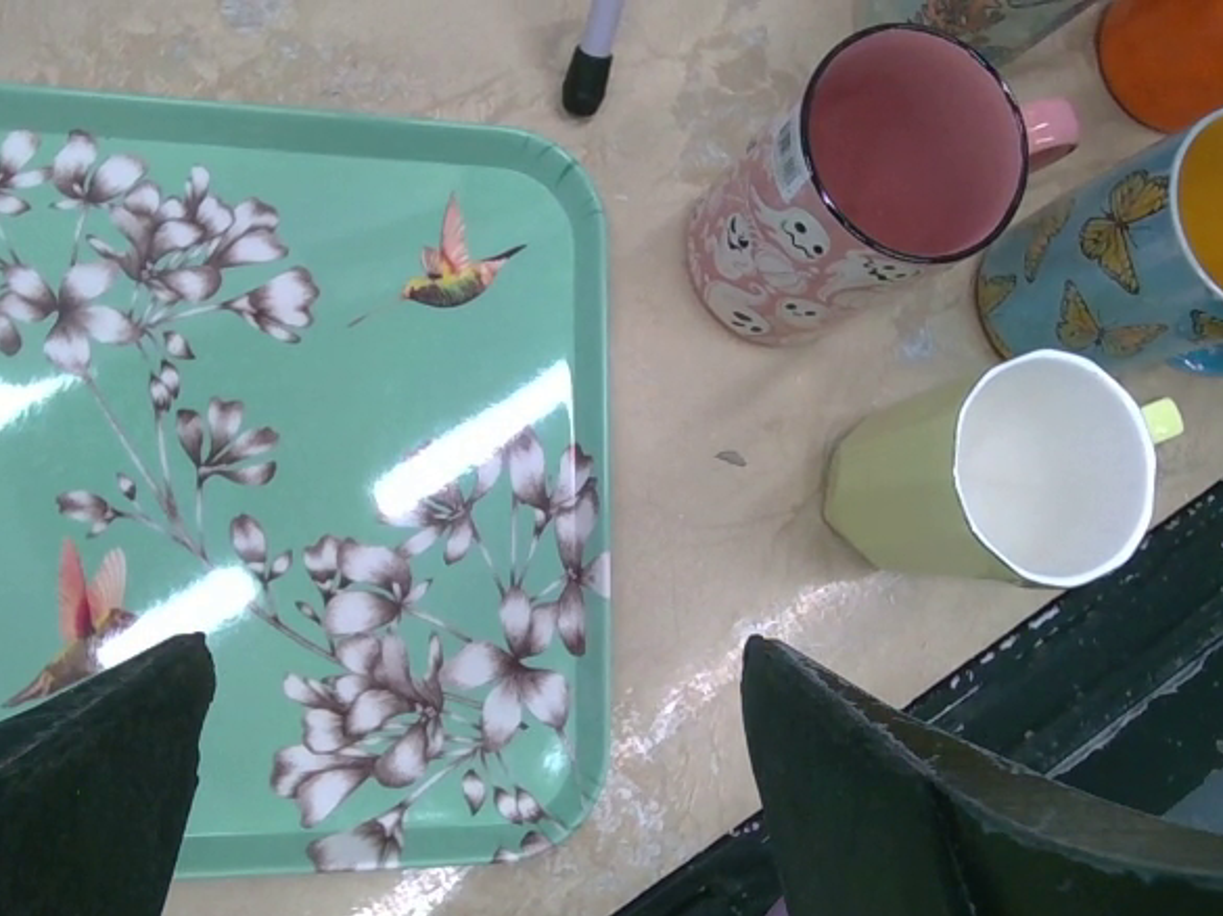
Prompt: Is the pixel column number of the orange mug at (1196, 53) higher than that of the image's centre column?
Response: Yes

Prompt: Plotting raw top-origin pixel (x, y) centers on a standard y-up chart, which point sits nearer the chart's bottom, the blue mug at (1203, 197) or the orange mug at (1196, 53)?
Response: The orange mug

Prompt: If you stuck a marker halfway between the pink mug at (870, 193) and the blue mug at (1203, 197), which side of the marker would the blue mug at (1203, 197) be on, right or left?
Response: Right

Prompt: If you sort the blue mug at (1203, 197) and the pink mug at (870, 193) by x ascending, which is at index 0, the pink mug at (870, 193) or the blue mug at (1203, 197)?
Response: The pink mug

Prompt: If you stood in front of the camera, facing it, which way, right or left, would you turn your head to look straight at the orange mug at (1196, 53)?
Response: Left

